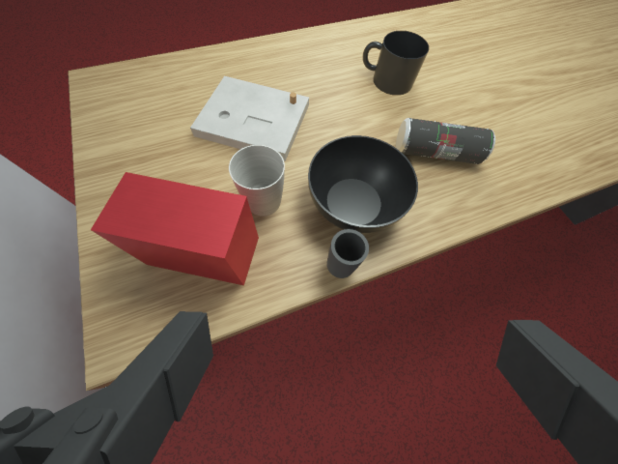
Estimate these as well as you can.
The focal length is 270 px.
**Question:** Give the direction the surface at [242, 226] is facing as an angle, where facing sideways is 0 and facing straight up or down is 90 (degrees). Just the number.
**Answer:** 0

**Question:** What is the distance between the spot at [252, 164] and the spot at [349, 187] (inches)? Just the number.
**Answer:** 6

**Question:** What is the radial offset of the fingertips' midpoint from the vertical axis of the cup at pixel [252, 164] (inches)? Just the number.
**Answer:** 8

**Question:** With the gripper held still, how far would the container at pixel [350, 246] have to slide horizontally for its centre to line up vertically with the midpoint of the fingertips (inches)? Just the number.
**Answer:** 4

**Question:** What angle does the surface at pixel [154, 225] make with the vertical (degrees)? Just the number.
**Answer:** 90

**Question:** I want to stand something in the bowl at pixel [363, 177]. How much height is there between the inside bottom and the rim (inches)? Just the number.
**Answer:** 2

